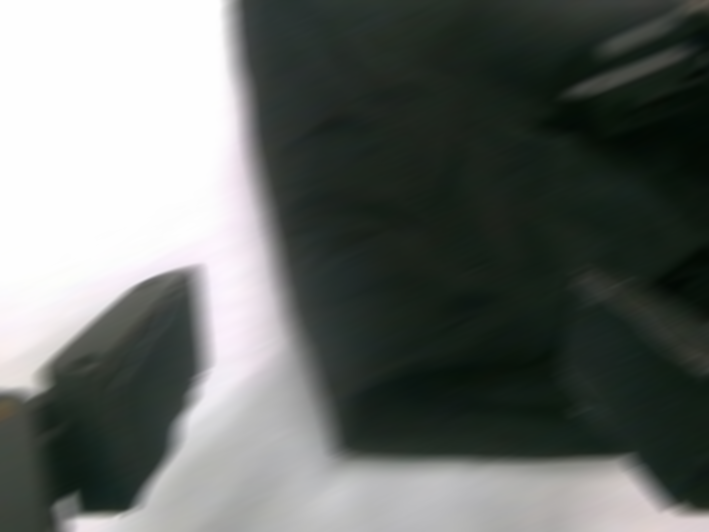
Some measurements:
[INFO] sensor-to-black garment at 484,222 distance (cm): 18.4
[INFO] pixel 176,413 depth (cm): 8.3
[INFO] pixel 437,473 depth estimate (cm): 12.5
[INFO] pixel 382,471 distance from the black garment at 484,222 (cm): 10.1
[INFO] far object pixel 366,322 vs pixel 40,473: pixel 366,322
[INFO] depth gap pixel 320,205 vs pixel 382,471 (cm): 4.3
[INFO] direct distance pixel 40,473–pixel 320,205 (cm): 12.6
